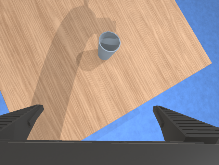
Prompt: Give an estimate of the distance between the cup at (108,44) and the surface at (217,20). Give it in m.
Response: Roughly 2.292 metres.

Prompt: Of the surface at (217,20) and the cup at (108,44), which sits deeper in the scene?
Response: It's the surface at (217,20).

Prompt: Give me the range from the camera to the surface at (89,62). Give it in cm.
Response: I'd estimate 45.6 centimetres.

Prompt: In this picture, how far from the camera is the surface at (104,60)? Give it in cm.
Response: Around 47.0 centimetres.

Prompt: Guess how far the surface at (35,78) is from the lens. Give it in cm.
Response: Close to 40.4 centimetres.

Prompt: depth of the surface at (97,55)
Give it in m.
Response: I'd say 0.467 metres.

